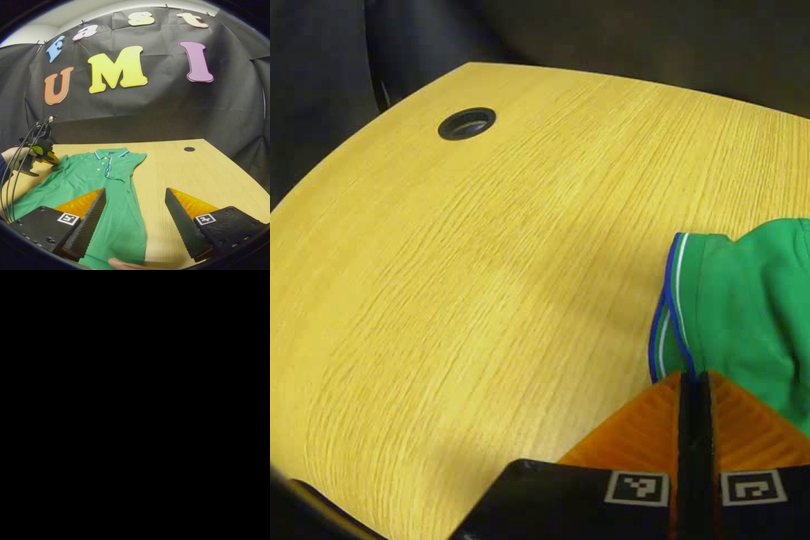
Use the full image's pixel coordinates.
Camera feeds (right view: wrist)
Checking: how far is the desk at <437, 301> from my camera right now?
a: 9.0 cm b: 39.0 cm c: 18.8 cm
c

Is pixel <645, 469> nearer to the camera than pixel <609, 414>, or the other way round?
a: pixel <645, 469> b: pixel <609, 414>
a

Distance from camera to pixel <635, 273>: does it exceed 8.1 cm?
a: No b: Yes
b

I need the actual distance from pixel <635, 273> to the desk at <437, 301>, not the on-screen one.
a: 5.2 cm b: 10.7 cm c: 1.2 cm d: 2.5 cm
b

